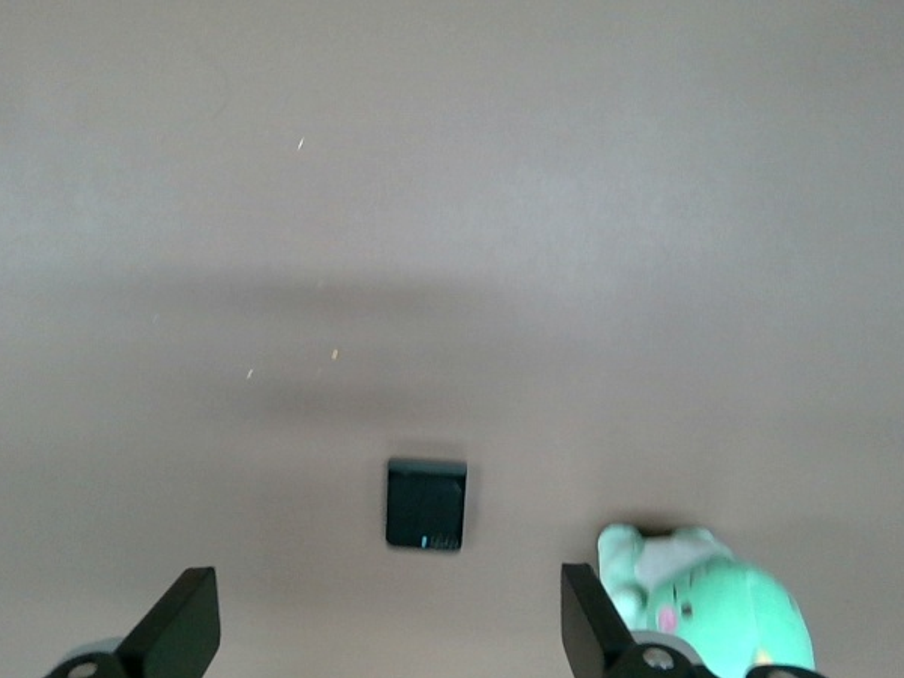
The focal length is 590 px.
The displacement from the fingertips to the green plush toy in the end-effector frame is 0.192 m right, 0.115 m down and 0.199 m forward.
The distance between the camera and the small black phone comes out to 0.528 m.
Relative to the end effector, the small black phone falls on the right.
